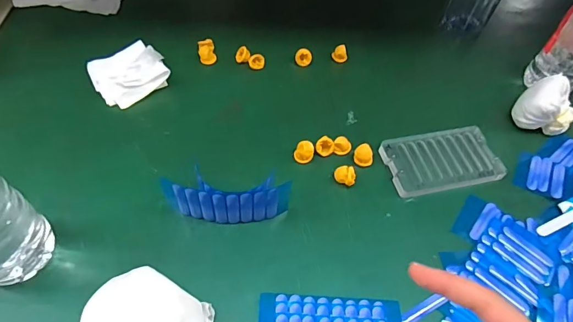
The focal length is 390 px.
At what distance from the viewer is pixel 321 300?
33.1 centimetres

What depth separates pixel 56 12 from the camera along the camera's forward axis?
0.54m

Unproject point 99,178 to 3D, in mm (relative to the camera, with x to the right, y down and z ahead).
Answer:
(-184, 17, 380)

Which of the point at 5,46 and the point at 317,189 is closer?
the point at 317,189

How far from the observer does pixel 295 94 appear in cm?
48.0

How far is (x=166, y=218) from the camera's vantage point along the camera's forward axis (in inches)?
14.45

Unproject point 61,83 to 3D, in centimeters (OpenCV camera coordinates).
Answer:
(-26.9, -9.3, 46.5)

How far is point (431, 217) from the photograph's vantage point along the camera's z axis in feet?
1.28

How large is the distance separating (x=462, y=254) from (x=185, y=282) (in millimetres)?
256

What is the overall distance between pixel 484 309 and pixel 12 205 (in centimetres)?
31.9

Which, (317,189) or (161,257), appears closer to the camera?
(161,257)

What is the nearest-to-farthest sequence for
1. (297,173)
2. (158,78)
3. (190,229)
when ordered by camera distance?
(190,229) < (297,173) < (158,78)

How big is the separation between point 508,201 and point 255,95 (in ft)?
1.00

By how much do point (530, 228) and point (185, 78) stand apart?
417 millimetres

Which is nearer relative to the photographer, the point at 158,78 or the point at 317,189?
the point at 317,189

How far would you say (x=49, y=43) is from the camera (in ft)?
1.65

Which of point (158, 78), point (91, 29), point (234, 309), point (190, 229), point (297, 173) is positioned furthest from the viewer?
point (91, 29)

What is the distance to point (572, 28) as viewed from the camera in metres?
0.44

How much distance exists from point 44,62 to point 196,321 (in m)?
0.39

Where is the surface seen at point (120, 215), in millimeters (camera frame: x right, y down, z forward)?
(-156, 51, 363)

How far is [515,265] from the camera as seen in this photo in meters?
0.36

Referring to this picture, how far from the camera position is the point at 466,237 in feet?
1.25

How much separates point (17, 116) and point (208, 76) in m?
0.21
